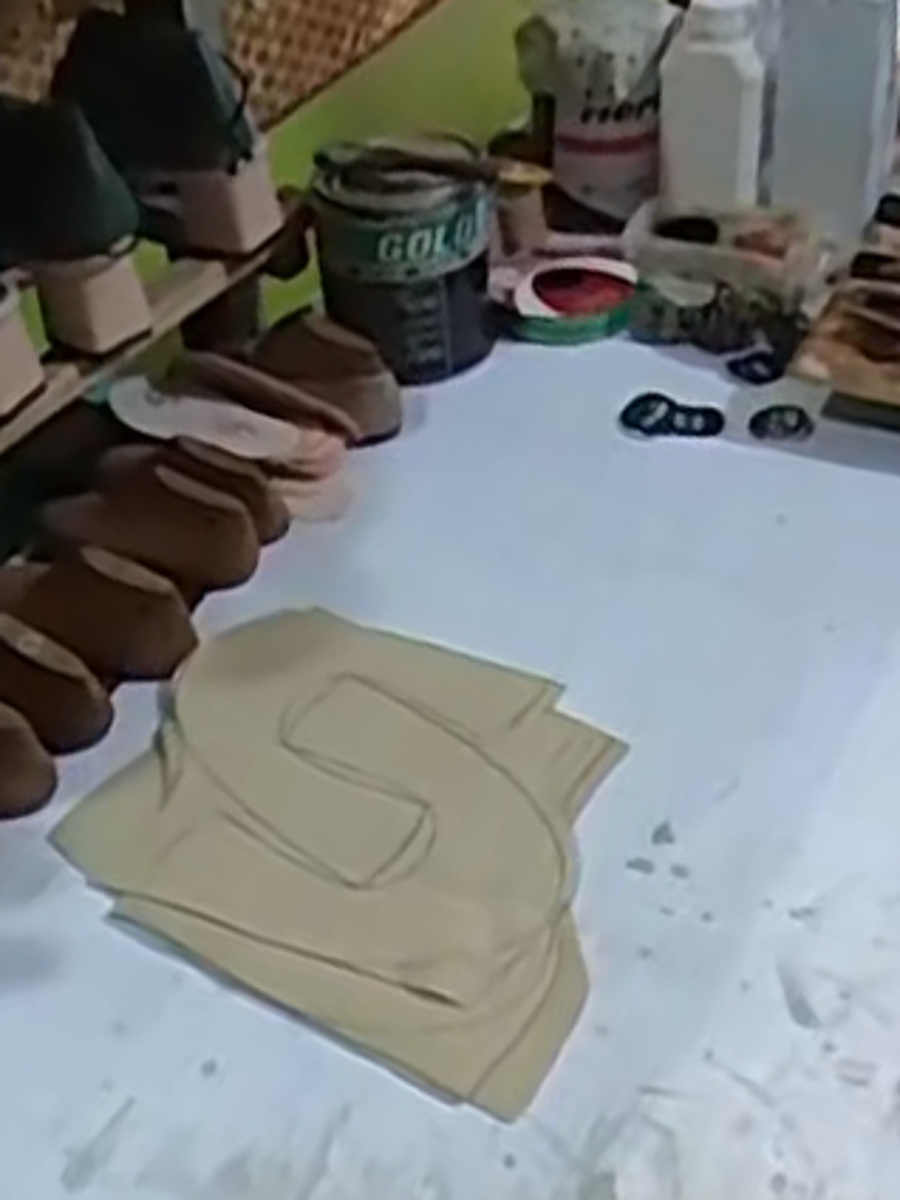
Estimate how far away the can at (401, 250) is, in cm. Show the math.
Endpoints: (401, 147), (403, 386)
Real span ≈ 15.0 cm
Apparent span = sqrt((403 - 401)^2 + (386 - 147)^2) = 239 px
Focal length ≈ 1730 px
Depth = focal length * real span / apparent span = 1730 * 15.0 / 239 = 108.6 cm
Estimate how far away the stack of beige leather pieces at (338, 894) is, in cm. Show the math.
Endpoints: (71, 810), (551, 1070)
Real span ≈ 25.6 cm
Apparent span = sqrt((551 - 71)^2 + (1070 - 810)^2) = 546 px
Depth = focal length * real span / apparent span = 1730 * 25.6 / 546 = 81.1 cm
